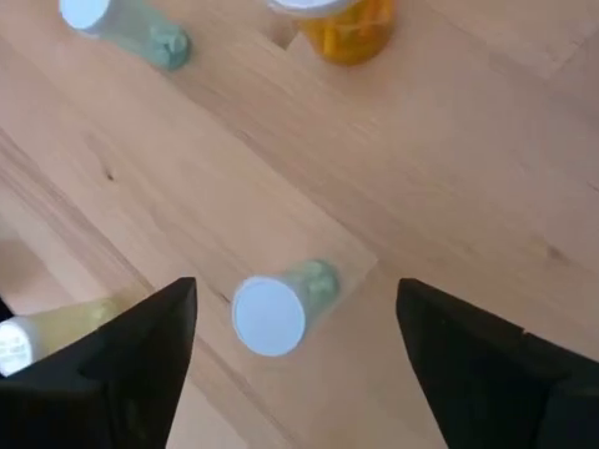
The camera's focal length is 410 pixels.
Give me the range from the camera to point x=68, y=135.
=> 0.233 m
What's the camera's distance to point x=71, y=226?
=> 0.235 m
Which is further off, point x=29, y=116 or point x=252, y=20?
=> point x=29, y=116
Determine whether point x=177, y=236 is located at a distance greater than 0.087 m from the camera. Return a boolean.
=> true
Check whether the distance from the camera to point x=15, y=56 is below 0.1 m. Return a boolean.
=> false
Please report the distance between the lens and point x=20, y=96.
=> 0.243 m
